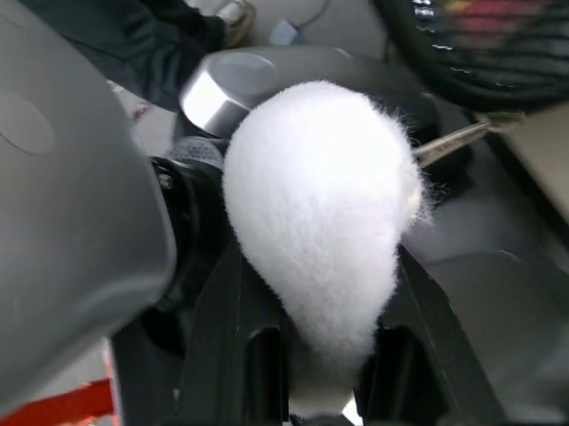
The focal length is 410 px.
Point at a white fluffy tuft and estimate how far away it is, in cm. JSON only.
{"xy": [317, 206], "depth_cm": 5.9}
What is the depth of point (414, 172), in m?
0.07
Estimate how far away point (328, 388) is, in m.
0.07
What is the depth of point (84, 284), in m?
0.12
